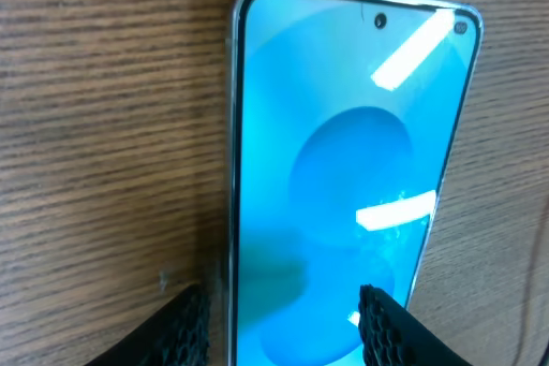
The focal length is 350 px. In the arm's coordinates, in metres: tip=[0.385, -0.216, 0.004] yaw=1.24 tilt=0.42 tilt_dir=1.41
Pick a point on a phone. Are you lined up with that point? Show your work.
Phone: pixel (352, 60)
Where the gripper would land: (274, 283)
Gap right in the picture: about 0.020 m
Gap up in the picture: about 0.063 m
Picture right, in the arm's axes = (cos(yaw), sin(yaw)) = (cos(1.24), sin(1.24)) = (0.325, 0.946)
Picture up, in the arm's axes = (-sin(yaw), cos(yaw)) = (-0.946, 0.325)
Move = gap right * picture right + gap up * picture up = 0.020 * (0.325, 0.946) + 0.063 * (-0.946, 0.325) = (-0.053, 0.039) m
New position = tip + move = (0.385, -0.216) + (-0.053, 0.039) = (0.332, -0.177) m
Length of the move = sqrt((-0.053)^2 + 0.039^2) = 0.066 m
Lined up (within 0.02 m)? 0.066 >= 0.02, so no
